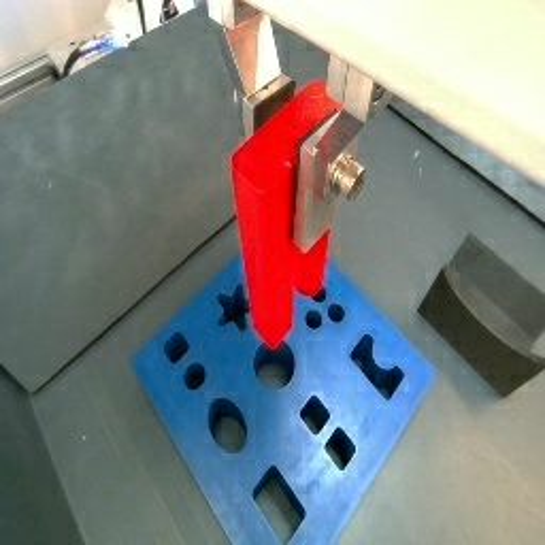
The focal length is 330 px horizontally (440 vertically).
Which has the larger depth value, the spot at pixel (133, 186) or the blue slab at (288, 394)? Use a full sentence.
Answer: Given the spot at pixel (133, 186) and the blue slab at (288, 394), the farther one from the lens is the spot at pixel (133, 186).
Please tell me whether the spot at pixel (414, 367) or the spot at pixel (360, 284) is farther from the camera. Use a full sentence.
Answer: Checking the spot at pixel (414, 367) against the spot at pixel (360, 284), the farther from the camera turns out to be the spot at pixel (360, 284).
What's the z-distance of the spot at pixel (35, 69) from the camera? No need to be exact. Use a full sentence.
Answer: The spot at pixel (35, 69) has a depth from the camera of 67 centimetres.
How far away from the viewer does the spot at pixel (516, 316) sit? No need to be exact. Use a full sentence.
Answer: Along the camera's viewing axis, the spot at pixel (516, 316) is 42 centimetres out.
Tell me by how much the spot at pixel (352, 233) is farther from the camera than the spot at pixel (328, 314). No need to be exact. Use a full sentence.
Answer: Compared with the spot at pixel (328, 314), the spot at pixel (352, 233) is farther from the lens by 10 centimetres.
